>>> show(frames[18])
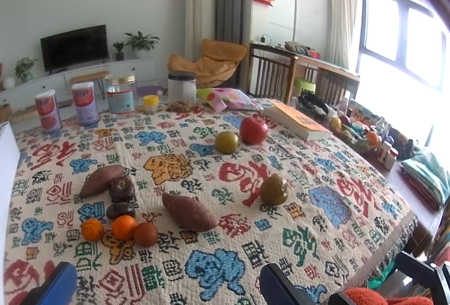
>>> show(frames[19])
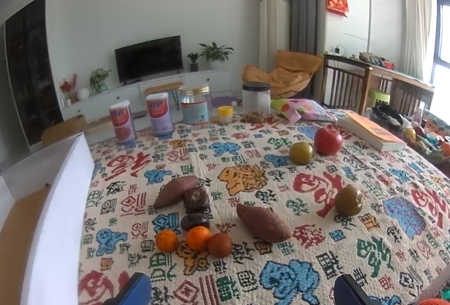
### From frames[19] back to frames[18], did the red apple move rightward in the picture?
No

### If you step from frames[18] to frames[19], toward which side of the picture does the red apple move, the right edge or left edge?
Right edge

